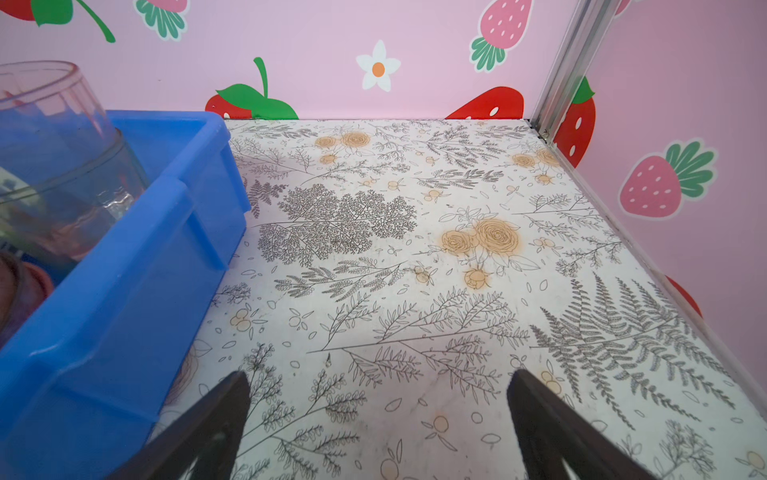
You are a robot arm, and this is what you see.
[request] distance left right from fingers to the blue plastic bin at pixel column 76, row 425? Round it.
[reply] 5 in left.
